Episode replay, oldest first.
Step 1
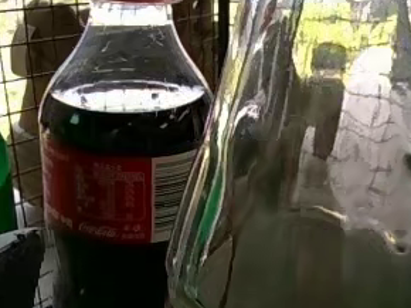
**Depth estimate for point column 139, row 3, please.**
Point column 139, row 3 has a depth from the camera of 18.2 centimetres.

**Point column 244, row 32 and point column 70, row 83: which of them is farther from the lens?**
For point column 244, row 32 versus point column 70, row 83, the deeper object is point column 70, row 83.

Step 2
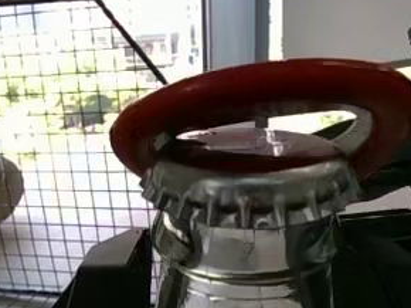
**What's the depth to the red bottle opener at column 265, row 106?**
Along the camera's viewing axis, the red bottle opener at column 265, row 106 is 6.3 centimetres out.

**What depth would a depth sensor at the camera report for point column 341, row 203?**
The range from the camera to point column 341, row 203 is 7.9 centimetres.

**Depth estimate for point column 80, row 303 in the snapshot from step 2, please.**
The distance between the camera and point column 80, row 303 in the snapshot from step 2 comes out to 7.6 centimetres.

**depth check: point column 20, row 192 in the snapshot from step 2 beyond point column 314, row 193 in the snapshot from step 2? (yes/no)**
yes

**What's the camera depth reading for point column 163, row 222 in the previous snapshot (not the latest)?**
Point column 163, row 222 in the previous snapshot (not the latest) is at a depth of 18.6 centimetres.

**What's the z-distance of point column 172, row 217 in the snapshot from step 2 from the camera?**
In camera coordinates, point column 172, row 217 in the snapshot from step 2 has a depth of 7.9 centimetres.

